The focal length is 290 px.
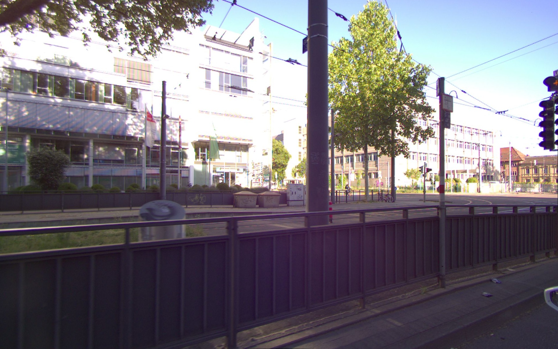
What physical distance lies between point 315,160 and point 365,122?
19530 millimetres

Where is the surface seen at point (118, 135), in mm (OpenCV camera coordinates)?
(-19323, -4679, 34062)

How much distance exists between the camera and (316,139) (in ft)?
11.7

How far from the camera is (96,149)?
113 ft

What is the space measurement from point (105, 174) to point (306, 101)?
3796cm

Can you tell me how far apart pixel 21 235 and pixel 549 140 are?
14.6 meters

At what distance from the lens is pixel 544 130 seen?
791 cm

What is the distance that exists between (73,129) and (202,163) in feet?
50.1

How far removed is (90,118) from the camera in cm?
3249

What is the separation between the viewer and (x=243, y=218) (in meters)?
11.9

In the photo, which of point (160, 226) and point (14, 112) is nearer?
point (160, 226)

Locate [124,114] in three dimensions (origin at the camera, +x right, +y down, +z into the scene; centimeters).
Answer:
(-1877, -718, 3432)

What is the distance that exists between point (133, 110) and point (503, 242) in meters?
38.2

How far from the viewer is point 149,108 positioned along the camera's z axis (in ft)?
118

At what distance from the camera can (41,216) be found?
965 centimetres

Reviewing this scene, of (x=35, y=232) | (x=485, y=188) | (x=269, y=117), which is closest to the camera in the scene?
(x=35, y=232)

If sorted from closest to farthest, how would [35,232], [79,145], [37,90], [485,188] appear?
1. [35,232]
2. [37,90]
3. [79,145]
4. [485,188]

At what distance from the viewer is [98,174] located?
113 feet

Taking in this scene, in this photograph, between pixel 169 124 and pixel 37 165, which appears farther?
pixel 169 124

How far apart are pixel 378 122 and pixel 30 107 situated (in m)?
34.6

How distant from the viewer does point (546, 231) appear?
5609 millimetres

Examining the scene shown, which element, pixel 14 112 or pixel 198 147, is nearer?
pixel 14 112

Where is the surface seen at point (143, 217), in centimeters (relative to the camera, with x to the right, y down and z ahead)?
(-522, 149, 1088)
